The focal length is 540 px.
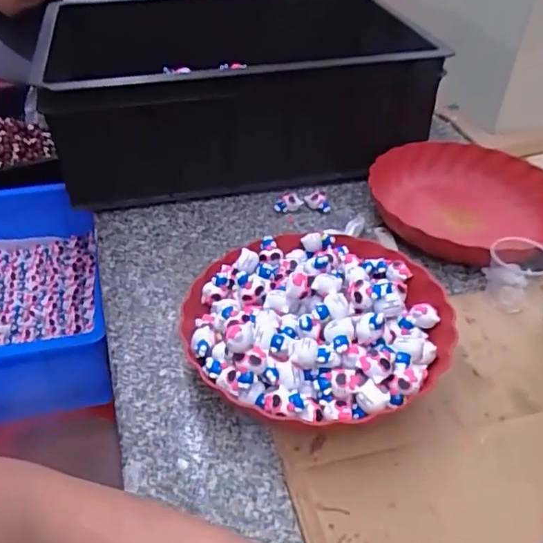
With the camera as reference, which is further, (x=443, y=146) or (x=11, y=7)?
(x=11, y=7)

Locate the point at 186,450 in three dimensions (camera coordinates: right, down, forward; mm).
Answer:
(-71, 148, 448)

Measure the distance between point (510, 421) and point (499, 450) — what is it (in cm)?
3.5

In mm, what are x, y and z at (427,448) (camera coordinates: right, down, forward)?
(129, 146, 445)

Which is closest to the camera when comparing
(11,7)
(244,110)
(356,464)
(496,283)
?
(356,464)

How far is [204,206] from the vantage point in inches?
29.05

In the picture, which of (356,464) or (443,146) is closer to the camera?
(356,464)

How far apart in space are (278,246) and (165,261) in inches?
5.69

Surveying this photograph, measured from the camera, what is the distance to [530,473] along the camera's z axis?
16.99 inches

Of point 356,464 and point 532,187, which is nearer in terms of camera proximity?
point 356,464

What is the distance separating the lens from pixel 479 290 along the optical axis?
0.601 metres

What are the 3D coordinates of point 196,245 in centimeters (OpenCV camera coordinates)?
(-9.3, -3.2, 66.7)

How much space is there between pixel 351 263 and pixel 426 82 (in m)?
0.316

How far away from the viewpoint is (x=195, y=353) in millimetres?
472

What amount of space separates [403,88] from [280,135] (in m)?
0.171

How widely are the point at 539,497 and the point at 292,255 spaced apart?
317mm

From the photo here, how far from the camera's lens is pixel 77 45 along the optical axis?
980mm

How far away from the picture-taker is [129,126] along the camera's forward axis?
2.176 ft

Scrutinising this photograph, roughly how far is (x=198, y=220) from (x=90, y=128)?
173 millimetres

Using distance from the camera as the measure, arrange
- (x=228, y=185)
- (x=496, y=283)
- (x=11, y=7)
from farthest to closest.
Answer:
(x=11, y=7), (x=228, y=185), (x=496, y=283)

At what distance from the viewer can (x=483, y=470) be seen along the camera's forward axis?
430 mm

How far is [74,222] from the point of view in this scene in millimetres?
1032

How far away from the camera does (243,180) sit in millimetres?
751
